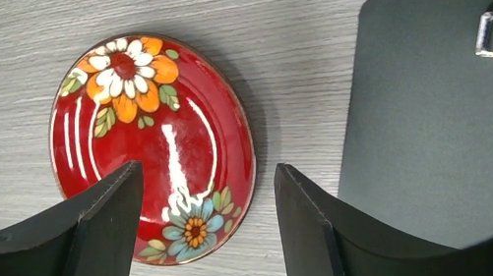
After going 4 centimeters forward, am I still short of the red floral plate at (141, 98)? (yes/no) Yes.
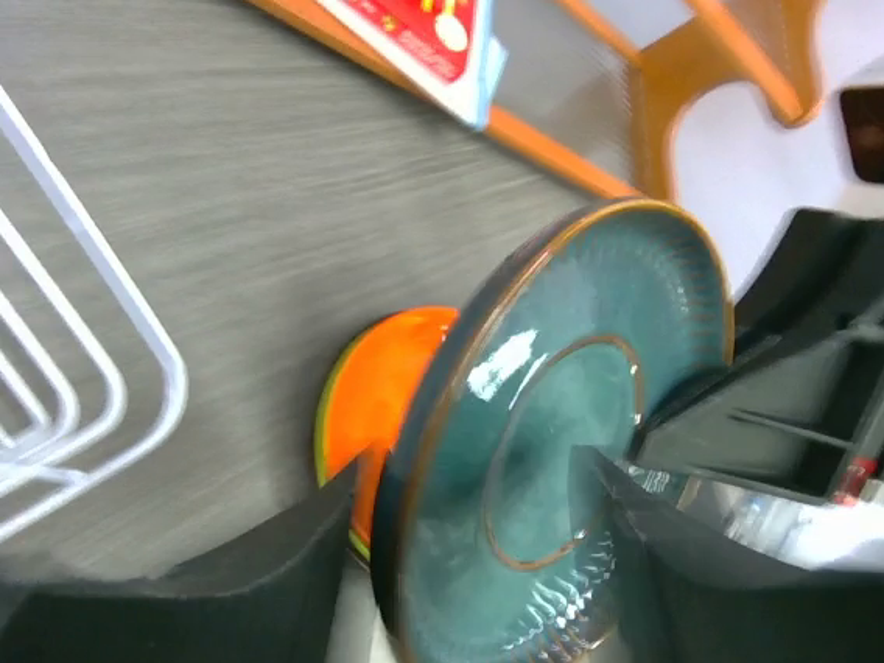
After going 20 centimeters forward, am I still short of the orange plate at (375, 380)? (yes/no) No.
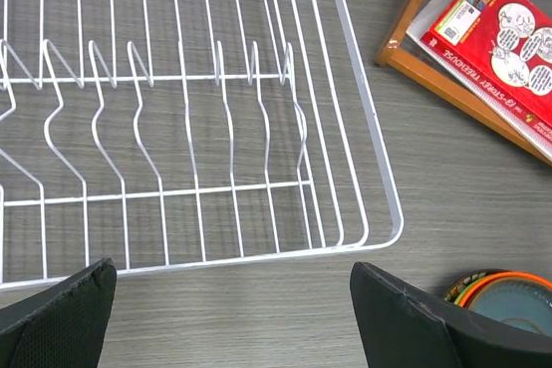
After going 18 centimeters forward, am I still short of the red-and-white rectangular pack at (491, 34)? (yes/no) Yes.
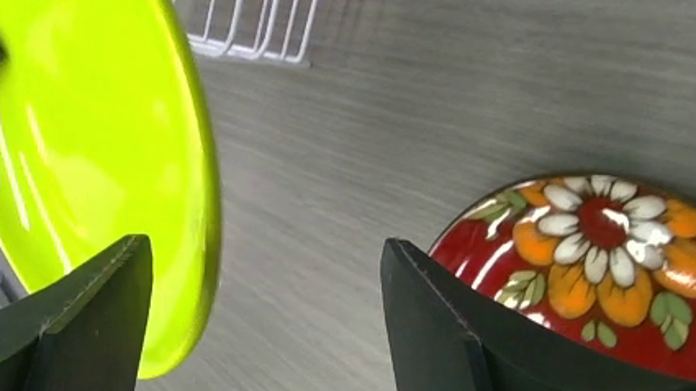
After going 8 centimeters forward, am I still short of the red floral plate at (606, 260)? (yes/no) No.
